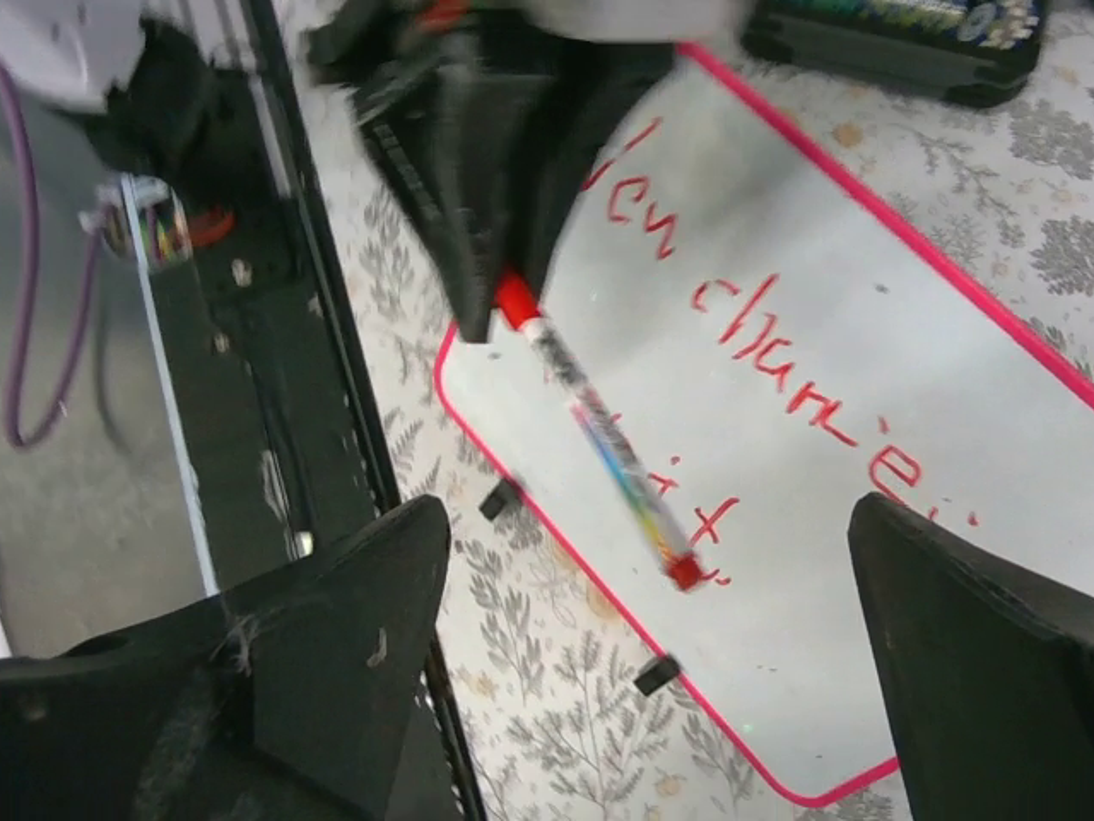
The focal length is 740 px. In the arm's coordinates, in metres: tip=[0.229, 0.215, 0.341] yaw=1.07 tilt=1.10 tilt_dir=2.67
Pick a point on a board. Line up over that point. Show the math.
Board: at (817, 372)
Going straight down, the gripper lands at: (684, 565)
Error right in the picture ≈ 0.062 m
Error up in the picture ≈ 0.076 m
Picture right, in the arm's axes = (cos(yaw), sin(yaw)) = (cos(1.07), sin(1.07)) = (0.480, 0.877)
Picture up, in the arm's axes = (-sin(yaw), cos(yaw)) = (-0.877, 0.480)
Move = error right * picture right + error up * picture up = 0.062 * (0.480, 0.877) + 0.076 * (-0.877, 0.480) = (-0.037, 0.091) m
Goal = tip + move = (0.229, 0.215) + (-0.037, 0.091) = (0.192, 0.306) m
Length of the move = sqrt((-0.037)^2 + 0.091^2) = 0.098 m
Already lined up (within 0.02 m)? 0.098 >= 0.02, so no
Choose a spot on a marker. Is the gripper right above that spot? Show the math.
Marker: at (520, 312)
Going straight down, the gripper lands at: (684, 565)
Error right in the picture ≈ -0.048 m
Error up in the picture ≈ 0.074 m
Picture right, in the arm's axes = (cos(yaw), sin(yaw)) = (cos(1.07), sin(1.07)) = (0.480, 0.877)
Picture up, in the arm's axes = (-sin(yaw), cos(yaw)) = (-0.877, 0.480)
Move = error right * picture right + error up * picture up = -0.048 * (0.480, 0.877) + 0.074 * (-0.877, 0.480) = (-0.088, -0.007) m
Goal = tip + move = (0.229, 0.215) + (-0.088, -0.007) = (0.141, 0.208) m
Length of the move = sqrt((-0.088)^2 + (-0.007)^2) = 0.088 m
Lined up (within 0.02 m)? 0.088 >= 0.02, so no
